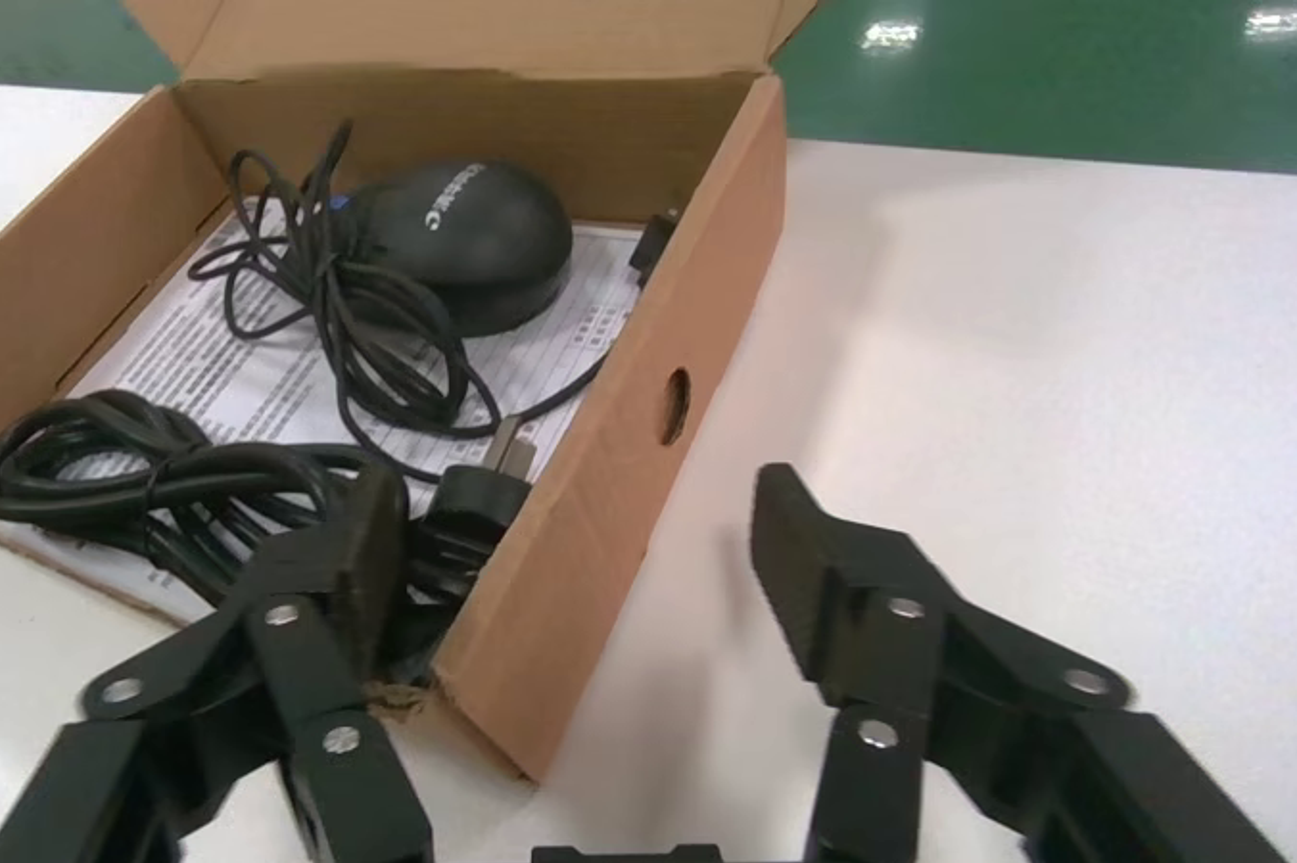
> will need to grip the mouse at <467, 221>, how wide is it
Just about 2.0 in.
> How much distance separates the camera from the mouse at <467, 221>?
Roughly 9.3 in.
